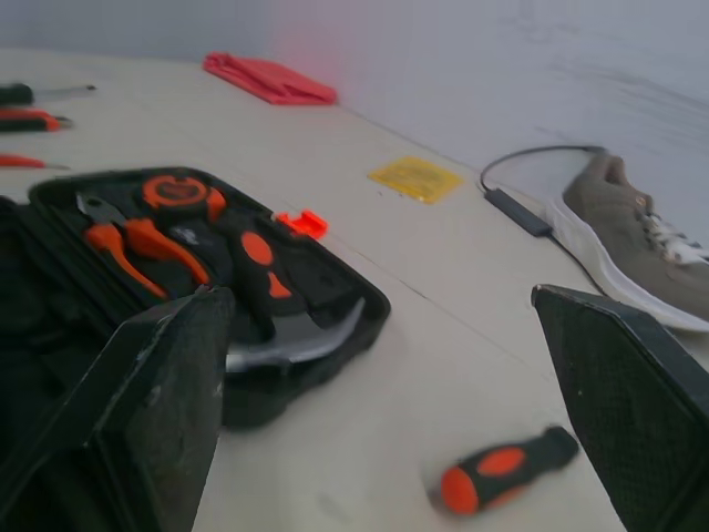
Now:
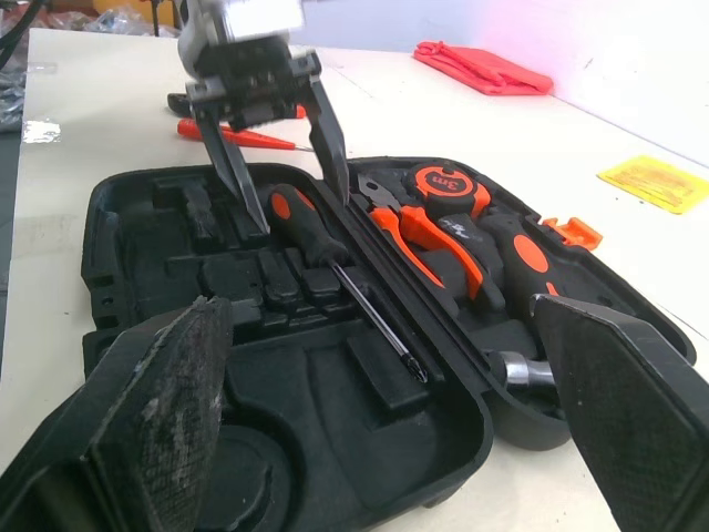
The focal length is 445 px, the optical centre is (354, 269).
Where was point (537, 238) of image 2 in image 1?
[268, 233]
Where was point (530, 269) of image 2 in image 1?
[254, 263]
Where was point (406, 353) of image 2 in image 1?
hidden
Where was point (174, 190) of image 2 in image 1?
out of view
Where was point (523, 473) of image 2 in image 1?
[244, 451]
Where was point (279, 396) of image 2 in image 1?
out of view
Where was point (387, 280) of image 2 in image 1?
[98, 300]
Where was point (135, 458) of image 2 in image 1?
on the gripper
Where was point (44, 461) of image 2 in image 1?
on the gripper
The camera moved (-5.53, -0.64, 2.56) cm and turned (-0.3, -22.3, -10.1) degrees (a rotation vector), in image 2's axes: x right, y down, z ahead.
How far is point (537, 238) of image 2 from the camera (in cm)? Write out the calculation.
Same point in image 1: (268, 233)
Lens distortion: small
With the camera's turn undone = (268, 233) rotated by (0.3, 22.3, 10.1) degrees = (450, 231)
Shift in x = 450 - 537 = -87 px
Pixels from centre = 450 - 354 = 96 px
Depth = (focal length * move right - pixels from centre * move ahead) / shift = (445 * (-5.53) - 96 * 2.56) / (-87) = (-2460.85 - 245.76) / (-87) = -2706.61 / (-87) = 31.1 cm
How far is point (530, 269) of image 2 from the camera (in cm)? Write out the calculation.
Same point in image 1: (254, 263)
Lens distortion: small
With the camera's turn undone = (254, 263) rotated by (0.3, 22.3, 10.1) degrees = (431, 259)
Shift in x = 431 - 530 = -99 px
Pixels from centre = 431 - 354 = 77 px
Depth = (focal length * move right - pixels from centre * move ahead) / shift = (445 * (-5.53) - 77 * 2.56) / (-99) = (-2460.85 - 197.12) / (-99) = -2657.97 / (-99) = 26.8 cm
